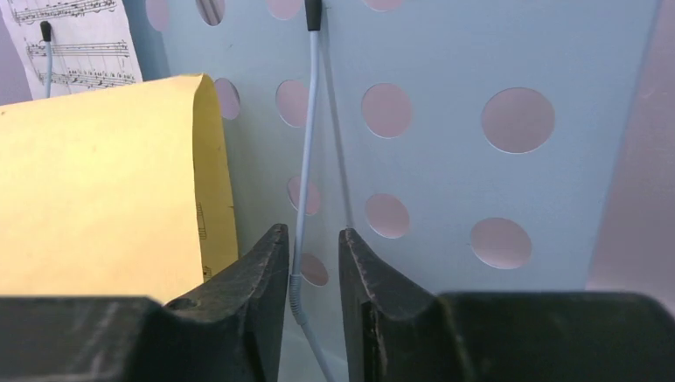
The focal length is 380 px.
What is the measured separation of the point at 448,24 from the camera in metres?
0.114

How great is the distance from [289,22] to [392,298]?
0.114m

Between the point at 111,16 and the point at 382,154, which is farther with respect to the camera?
the point at 111,16

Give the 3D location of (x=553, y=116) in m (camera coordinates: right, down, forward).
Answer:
(0.062, -0.021, 0.110)

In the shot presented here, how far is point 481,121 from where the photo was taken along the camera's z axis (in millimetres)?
119

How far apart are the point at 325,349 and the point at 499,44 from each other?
6.93 inches

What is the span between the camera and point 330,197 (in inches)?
6.56

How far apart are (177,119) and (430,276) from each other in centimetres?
11.5

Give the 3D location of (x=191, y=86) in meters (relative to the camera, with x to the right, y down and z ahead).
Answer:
(-0.058, -0.042, 0.148)

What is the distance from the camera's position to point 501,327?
3.3 cm

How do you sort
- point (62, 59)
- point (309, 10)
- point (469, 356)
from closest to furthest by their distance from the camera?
point (469, 356) < point (309, 10) < point (62, 59)

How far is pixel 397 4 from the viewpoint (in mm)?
120

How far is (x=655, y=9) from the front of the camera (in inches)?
3.61

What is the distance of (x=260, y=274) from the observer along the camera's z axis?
9.3 centimetres

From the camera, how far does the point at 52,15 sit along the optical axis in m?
0.251

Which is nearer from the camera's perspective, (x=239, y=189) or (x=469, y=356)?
(x=469, y=356)

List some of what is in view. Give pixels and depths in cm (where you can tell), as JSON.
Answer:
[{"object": "retaining wire", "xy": [308, 133]}, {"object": "music rack", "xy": [442, 150], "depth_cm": 13.0}]

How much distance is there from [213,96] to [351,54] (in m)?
0.066
